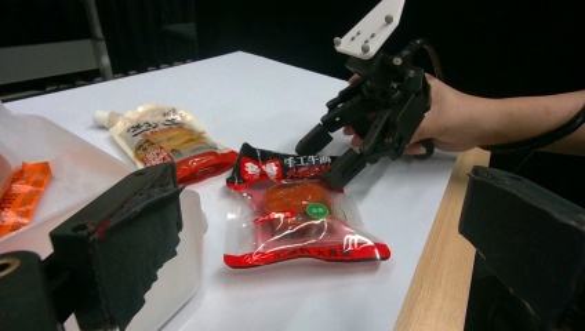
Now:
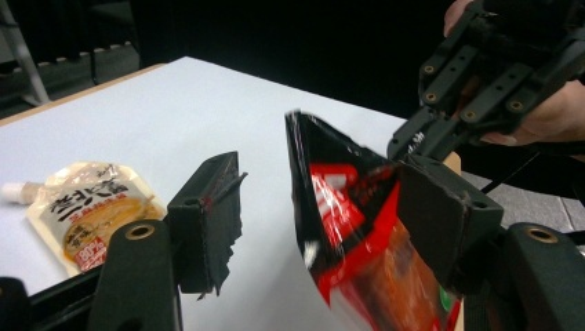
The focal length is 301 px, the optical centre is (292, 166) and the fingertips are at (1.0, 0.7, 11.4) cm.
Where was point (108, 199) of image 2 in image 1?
[170, 126]
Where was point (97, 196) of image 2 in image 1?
[161, 125]
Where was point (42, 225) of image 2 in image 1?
[120, 139]
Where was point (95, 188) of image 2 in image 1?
[160, 121]
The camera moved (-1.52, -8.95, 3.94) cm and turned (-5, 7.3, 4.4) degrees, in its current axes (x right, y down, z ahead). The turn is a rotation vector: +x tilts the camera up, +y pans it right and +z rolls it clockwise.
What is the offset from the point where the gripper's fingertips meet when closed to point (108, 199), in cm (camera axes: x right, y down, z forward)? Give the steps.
In image 1: (170, 126)
Lens distortion: small
Corrected for the turn = (170, 126) rotated by (5, -7.3, -4.4) degrees = (116, 107)
Shift in y = 107 - 199 = -92 px
Pixels from centre = 107 - 166 = -59 px
Depth = (focal length * move down - pixels from centre * move ahead) / shift = (301 * (-8.95) - (-59) * 3.94) / (-92) = (-2693.95 - (-232.46)) / (-92) = -2461.49 / (-92) = 26.8 cm
Right of the camera ~ -16.6 cm
Down from the camera ~ 3.0 cm
Offset = (right, down, depth) - fingertips = (-16.6, 3.0, 26.8) - (1.0, 0.7, 11.4) = (-17.6, 2.3, 15.4) cm
Between the fingers? no
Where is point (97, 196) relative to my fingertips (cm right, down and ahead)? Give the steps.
In image 1: (161, 125)
Lens distortion: small
Corrected for the turn = (161, 125) rotated by (5, -7.3, -4.4) degrees = (106, 107)
Shift in y = 107 - 196 = -89 px
Pixels from centre = 107 - 166 = -59 px
Depth = (focal length * move down - pixels from centre * move ahead) / shift = (301 * (-8.95) - (-59) * 3.94) / (-89) = (-2693.95 - (-232.46)) / (-89) = -2461.49 / (-89) = 27.7 cm
Right of the camera ~ -18.2 cm
Down from the camera ~ 2.8 cm
Offset = (right, down, depth) - fingertips = (-18.2, 2.8, 27.7) - (1.0, 0.7, 11.4) = (-19.2, 2.1, 16.3) cm
Between the fingers? no
